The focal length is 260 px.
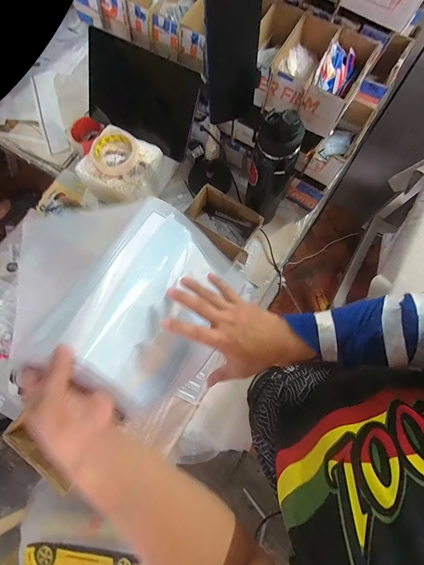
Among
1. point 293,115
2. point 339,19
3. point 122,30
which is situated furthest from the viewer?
point 122,30

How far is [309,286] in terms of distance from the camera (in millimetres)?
1383

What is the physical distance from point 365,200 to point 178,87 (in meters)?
1.248

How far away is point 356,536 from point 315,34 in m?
0.743

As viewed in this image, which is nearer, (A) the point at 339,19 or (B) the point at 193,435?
(A) the point at 339,19

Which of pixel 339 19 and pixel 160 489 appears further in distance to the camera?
pixel 339 19

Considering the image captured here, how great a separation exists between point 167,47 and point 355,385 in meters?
0.751

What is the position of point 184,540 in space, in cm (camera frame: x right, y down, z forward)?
(-2.7, 26.0, 26.5)

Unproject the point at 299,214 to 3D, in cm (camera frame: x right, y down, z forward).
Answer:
(21.3, -16.6, 64.5)

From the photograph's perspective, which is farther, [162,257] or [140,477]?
[162,257]

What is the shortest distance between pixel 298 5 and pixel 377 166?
3.001 ft

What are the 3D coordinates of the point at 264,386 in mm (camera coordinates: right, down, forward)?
(115, 227, 573)

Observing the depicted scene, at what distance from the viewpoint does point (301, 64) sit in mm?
513

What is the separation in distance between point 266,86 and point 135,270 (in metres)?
0.423

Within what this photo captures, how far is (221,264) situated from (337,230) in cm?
123.9

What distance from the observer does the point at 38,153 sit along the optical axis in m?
0.719

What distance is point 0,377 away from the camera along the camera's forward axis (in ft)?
1.850

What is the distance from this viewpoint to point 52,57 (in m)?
0.808

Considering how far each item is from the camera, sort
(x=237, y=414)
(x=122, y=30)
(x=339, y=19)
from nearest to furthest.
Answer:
1. (x=339, y=19)
2. (x=122, y=30)
3. (x=237, y=414)

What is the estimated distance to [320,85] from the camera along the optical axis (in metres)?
0.466

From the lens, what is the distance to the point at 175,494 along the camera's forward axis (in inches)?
11.04

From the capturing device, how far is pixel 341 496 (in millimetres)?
191

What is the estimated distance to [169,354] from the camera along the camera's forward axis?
41.2 centimetres
